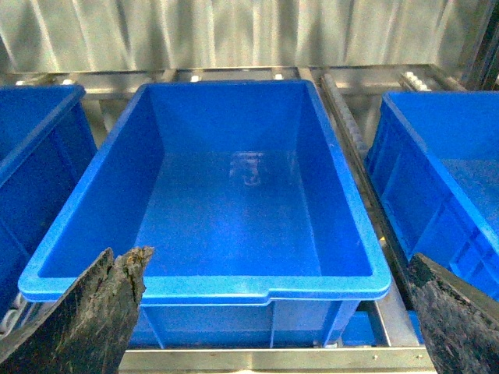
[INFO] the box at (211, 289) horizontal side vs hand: left
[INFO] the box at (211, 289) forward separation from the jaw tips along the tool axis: 0.122 metres
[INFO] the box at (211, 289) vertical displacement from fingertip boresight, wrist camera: down 0.147 metres
